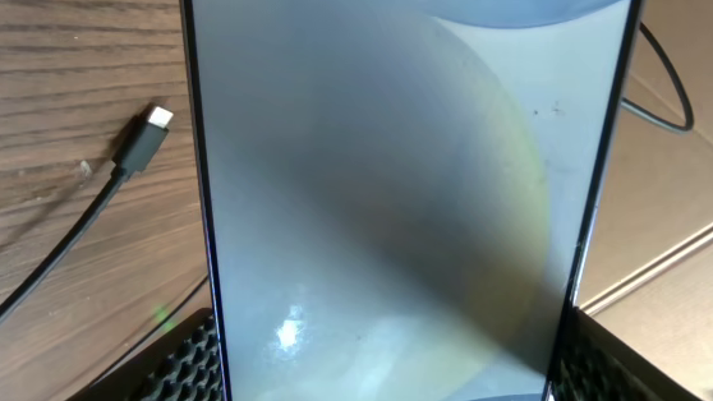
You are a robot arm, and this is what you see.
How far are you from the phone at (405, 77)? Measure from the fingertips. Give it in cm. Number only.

5.8

